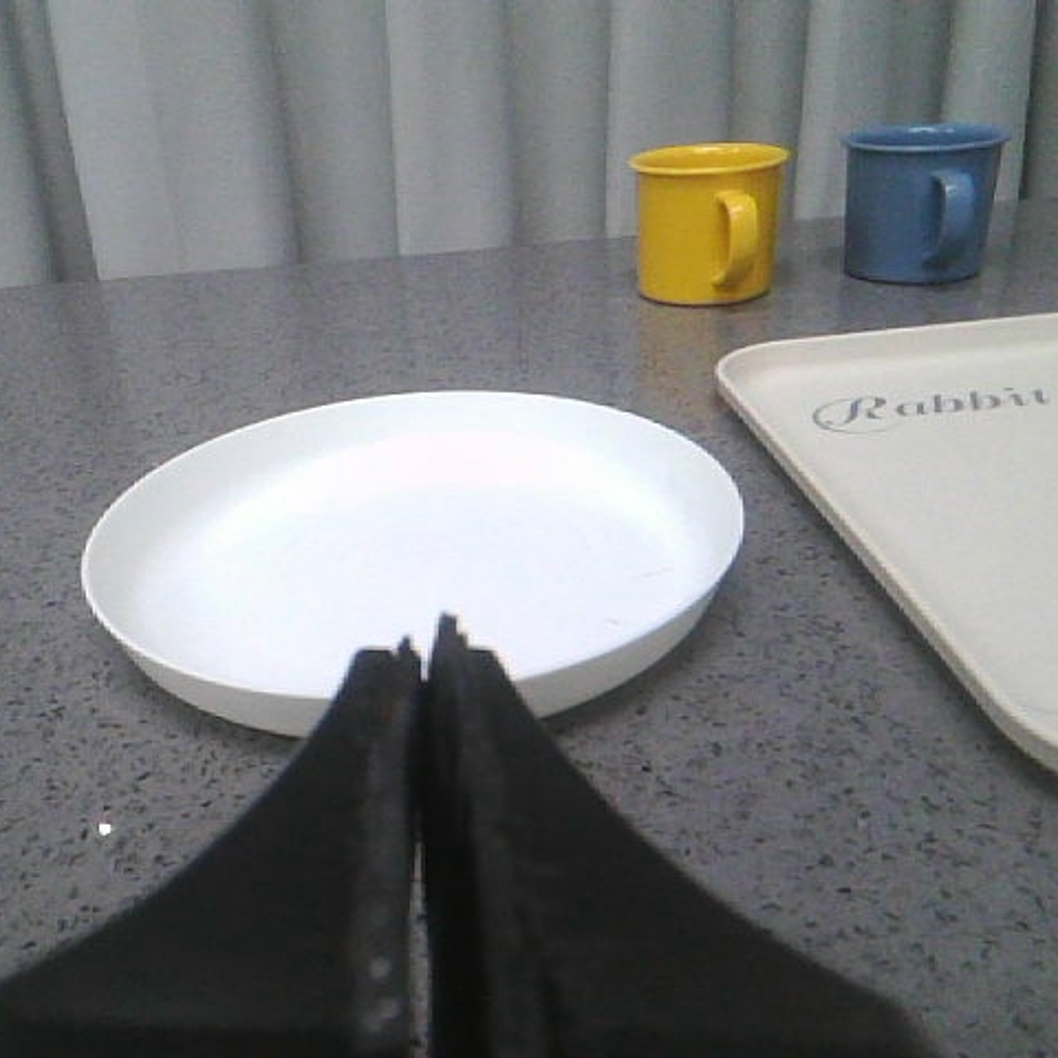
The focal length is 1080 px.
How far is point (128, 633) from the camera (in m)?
0.28
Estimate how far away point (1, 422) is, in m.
0.47
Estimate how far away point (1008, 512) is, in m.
0.32
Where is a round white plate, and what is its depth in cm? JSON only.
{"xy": [415, 547], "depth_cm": 33.1}
